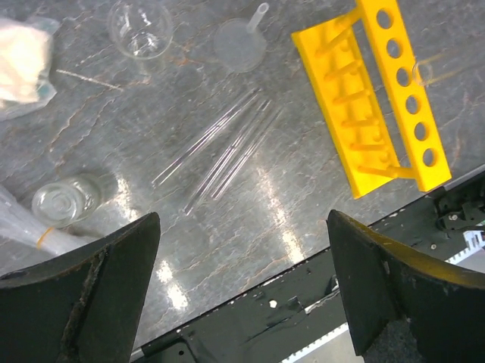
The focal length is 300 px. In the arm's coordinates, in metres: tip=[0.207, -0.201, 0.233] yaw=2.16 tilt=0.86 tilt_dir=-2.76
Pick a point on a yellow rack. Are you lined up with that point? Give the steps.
Yellow rack: at (327, 47)
Where the gripper would land, going straight down: (203, 189)
Error right in the picture ≈ 0.149 m
Error up in the picture ≈ 0.174 m
Picture right, in the arm's axes = (cos(yaw), sin(yaw)) = (cos(2.16), sin(2.16)) = (-0.556, 0.831)
Picture up, in the arm's axes = (-sin(yaw), cos(yaw)) = (-0.831, -0.556)
Move = error right × picture right + error up × picture up = 0.149 × (-0.556, 0.831) + 0.174 × (-0.831, -0.556) = (-0.227, 0.027) m
Target = tip + move = (0.207, -0.201) + (-0.227, 0.027) = (-0.020, -0.174) m
Length of the move = √((-0.227)² + 0.027²) = 0.229 m
Lined up (within 0.02 m)? 0.229 ≥ 0.02, so no
